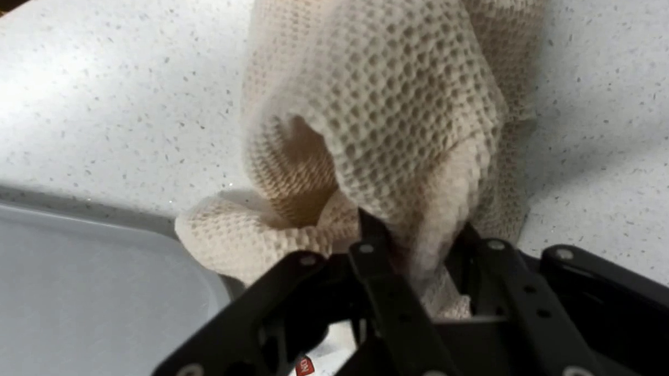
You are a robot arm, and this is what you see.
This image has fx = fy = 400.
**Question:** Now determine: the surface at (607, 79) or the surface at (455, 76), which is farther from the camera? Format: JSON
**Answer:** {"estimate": "surface at (607, 79)"}

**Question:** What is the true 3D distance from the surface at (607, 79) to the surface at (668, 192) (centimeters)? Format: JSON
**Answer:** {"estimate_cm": 8.1}

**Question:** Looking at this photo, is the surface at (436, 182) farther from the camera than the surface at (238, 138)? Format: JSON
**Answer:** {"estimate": false}

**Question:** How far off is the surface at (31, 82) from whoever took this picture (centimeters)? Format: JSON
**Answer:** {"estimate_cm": 22.3}

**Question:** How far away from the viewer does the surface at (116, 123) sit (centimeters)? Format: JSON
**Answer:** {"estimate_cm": 23.0}

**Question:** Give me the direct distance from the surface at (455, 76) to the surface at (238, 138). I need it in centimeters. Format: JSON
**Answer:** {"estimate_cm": 13.7}

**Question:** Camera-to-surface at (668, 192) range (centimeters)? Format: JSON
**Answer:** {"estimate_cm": 23.6}

